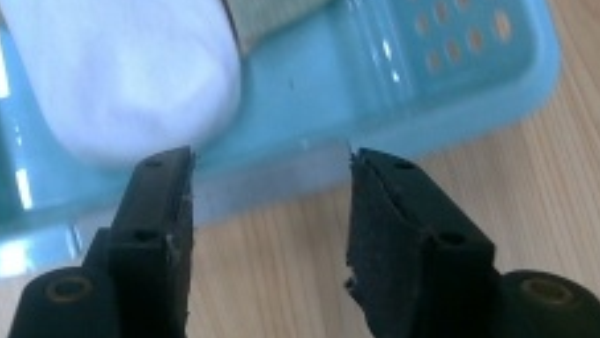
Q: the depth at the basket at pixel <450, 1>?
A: 20.9 cm
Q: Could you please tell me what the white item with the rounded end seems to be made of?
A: It seems to be made of soft fabric.
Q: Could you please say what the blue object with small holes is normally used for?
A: Holding and storing items
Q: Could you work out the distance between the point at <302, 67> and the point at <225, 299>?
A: 10.2 cm
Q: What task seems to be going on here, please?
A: Possibly handling items in a basket
